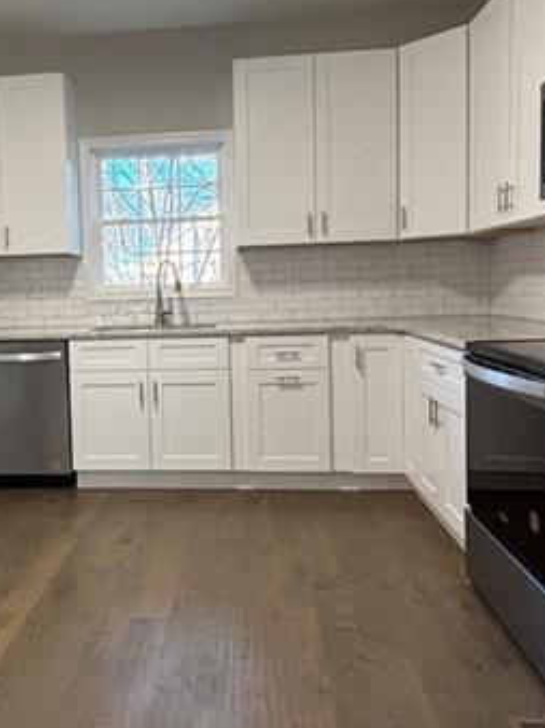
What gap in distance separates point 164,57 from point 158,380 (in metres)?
2.05

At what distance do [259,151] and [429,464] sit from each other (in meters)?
1.97

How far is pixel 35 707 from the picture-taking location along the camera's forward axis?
197cm

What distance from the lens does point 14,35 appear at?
414cm

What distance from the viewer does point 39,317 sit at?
444cm

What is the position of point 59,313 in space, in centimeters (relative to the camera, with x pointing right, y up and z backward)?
(-141, 34, -445)

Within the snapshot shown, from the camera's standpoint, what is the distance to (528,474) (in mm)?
2305

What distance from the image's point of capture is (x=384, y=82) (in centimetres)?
403

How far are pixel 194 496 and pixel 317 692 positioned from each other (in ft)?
6.50

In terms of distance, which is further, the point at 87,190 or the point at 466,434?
the point at 87,190

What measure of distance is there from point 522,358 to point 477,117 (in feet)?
6.06

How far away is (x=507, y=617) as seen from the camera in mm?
2480

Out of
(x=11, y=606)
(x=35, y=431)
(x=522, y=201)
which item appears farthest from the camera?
(x=35, y=431)

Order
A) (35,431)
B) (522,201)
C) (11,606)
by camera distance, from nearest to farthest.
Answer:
(11,606)
(522,201)
(35,431)

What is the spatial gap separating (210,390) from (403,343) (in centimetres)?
109

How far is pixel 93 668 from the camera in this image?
2.19m

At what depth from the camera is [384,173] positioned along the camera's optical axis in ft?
13.5

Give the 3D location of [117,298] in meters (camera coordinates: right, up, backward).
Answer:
(-1.03, 0.43, -4.47)

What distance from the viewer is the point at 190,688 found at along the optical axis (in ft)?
6.93

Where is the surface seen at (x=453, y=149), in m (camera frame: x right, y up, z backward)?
(0.92, 1.14, -3.87)

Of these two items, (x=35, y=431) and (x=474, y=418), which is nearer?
(x=474, y=418)

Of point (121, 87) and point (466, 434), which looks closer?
point (466, 434)

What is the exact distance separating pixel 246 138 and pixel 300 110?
0.34m
